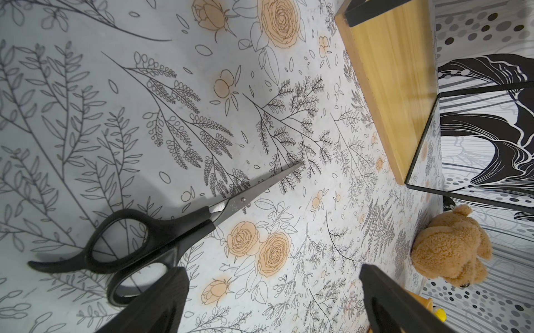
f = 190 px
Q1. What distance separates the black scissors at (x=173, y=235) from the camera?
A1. 10.8 centimeters.

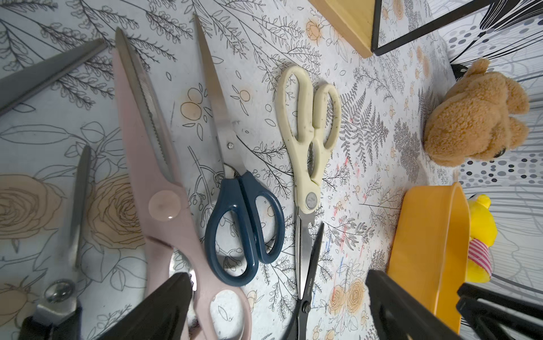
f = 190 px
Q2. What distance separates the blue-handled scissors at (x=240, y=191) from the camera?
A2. 13.2 centimeters.

